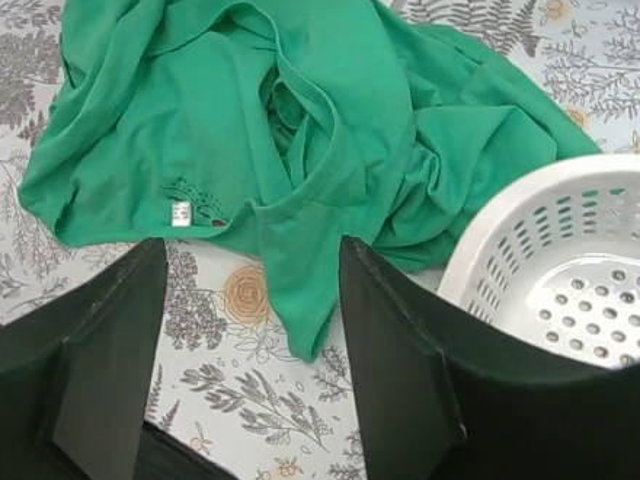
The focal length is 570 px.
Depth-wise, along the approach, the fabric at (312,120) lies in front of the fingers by 0.165 meters.
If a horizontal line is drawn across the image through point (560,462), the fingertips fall above it.
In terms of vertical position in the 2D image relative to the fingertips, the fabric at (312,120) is further up.
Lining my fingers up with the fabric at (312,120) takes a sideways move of 0.034 meters right.
